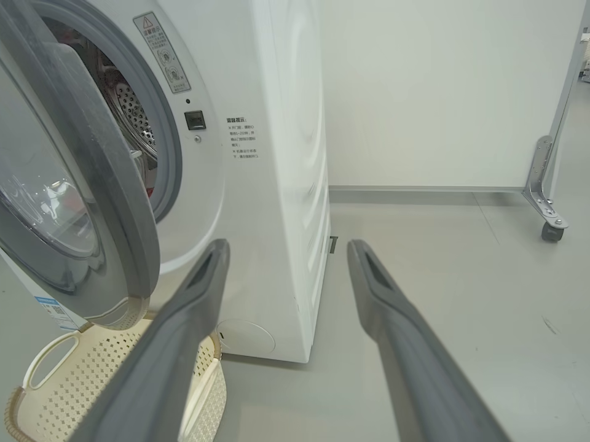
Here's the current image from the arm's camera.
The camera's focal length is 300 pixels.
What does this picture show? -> A white front-loading washing machine stands with its round door open above a cream basket on a grey floor, with two grey gripper fingers in the foreground.
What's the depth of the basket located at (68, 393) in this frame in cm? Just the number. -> 44.4
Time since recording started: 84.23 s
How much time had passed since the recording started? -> 84.23 s
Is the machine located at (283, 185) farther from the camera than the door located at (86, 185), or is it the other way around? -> machine
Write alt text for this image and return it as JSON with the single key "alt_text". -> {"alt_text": "Two grey gripper fingers in front of an open white washing machine, with a cream basket on the floor below its door."}
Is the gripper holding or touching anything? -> No, the gripper is open and nothing is between its fingers.
